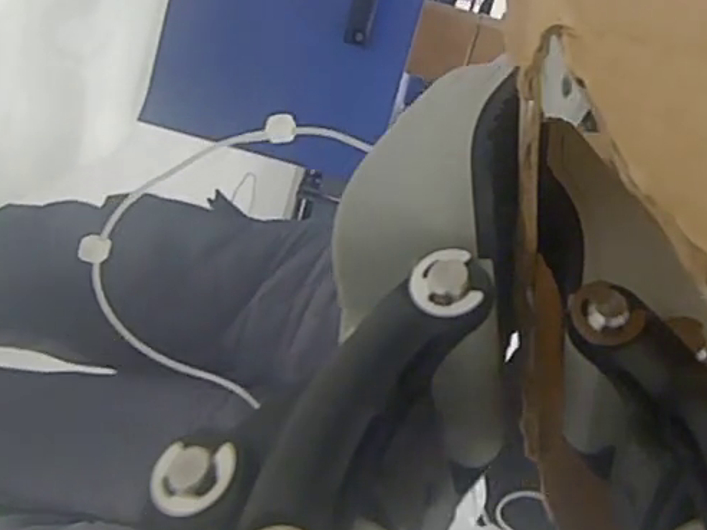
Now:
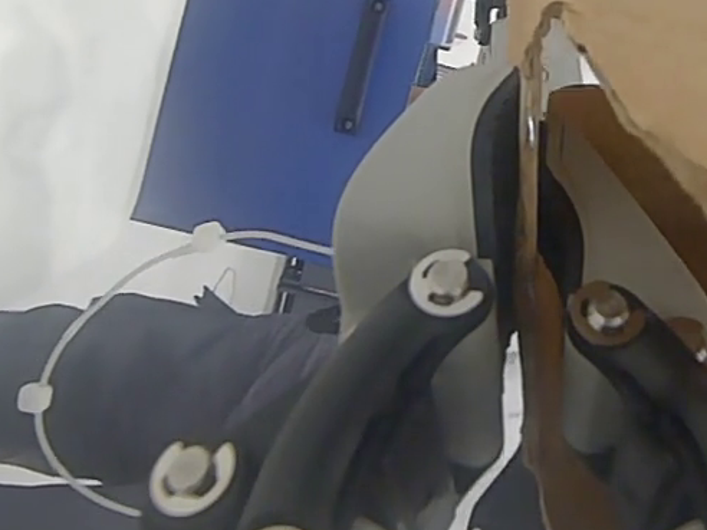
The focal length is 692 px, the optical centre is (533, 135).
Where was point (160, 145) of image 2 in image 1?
[169, 49]
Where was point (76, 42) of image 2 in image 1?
out of view
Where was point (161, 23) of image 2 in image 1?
out of view
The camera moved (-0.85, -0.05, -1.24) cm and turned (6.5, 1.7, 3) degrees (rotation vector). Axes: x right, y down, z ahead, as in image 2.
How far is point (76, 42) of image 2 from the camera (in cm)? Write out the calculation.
Match in image 1: out of view, so can't triangulate
Depth by eye: about 41.0 cm
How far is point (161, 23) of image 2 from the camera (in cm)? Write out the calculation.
Match in image 1: out of view, so can't triangulate
Depth by eye: about 52.4 cm
